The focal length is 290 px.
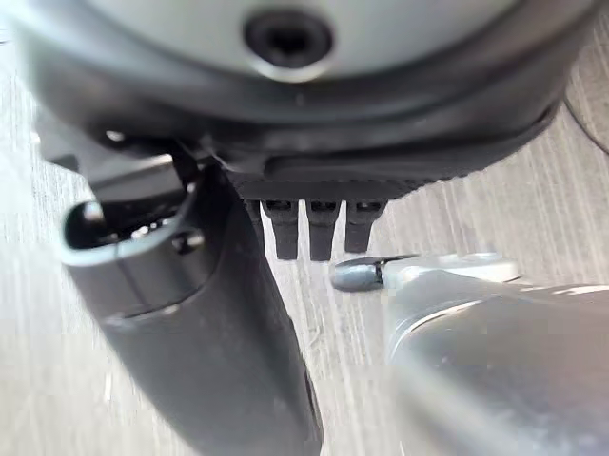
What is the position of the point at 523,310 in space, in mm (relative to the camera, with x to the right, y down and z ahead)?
(99, 32, 130)

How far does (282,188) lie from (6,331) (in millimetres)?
904

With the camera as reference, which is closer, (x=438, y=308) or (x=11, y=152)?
(x=438, y=308)

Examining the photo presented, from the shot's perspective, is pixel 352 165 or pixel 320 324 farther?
pixel 320 324

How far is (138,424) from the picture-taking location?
57.3cm

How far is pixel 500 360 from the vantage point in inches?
4.11

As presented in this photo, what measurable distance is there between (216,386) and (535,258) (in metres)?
0.748

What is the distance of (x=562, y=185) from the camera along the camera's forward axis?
23.68 inches

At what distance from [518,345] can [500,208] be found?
624 mm

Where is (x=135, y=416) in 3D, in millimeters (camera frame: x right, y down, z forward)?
(-336, 355, 574)

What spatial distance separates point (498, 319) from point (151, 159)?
148 millimetres

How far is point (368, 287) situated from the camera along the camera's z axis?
23.26 inches

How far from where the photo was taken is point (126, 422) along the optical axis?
0.579 metres

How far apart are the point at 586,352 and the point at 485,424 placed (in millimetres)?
47

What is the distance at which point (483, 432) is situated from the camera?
117mm

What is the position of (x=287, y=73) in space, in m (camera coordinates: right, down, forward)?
(-0.003, -0.026, 0.045)

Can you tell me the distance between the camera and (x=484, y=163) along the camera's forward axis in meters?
0.064

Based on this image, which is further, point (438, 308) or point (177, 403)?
point (438, 308)

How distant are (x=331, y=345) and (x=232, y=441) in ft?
1.921

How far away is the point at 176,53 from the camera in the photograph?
4.2 centimetres

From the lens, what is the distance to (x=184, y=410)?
6.7 centimetres

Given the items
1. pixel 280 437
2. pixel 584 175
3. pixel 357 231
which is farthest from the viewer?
pixel 584 175

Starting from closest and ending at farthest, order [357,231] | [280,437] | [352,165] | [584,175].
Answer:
1. [352,165]
2. [280,437]
3. [357,231]
4. [584,175]
